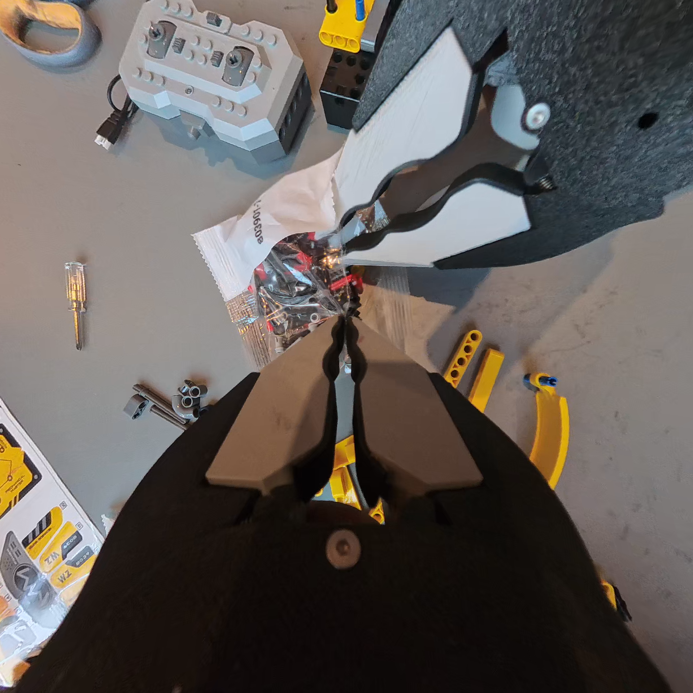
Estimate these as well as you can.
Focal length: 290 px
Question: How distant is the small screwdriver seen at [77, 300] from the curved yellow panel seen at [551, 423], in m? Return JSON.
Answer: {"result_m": 0.31}

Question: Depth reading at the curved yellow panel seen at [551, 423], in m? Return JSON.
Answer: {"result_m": 0.15}

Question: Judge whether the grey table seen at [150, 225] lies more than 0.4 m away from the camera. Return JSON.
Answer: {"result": false}

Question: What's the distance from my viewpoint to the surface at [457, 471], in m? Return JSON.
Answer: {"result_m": 0.07}

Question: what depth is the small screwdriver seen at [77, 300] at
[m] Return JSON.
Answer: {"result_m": 0.20}

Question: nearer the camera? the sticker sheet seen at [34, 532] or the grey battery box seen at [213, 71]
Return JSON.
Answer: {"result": "grey battery box"}

